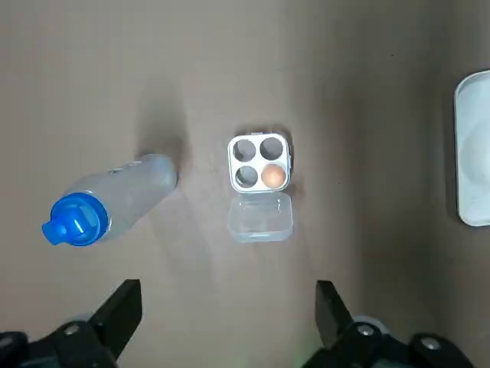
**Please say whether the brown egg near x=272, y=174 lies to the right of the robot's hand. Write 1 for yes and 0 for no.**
1

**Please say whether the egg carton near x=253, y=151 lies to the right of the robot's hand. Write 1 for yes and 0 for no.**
1

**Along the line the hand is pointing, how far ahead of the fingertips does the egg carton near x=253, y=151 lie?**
38.6 centimetres

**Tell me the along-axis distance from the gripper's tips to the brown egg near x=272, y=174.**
36.2 centimetres

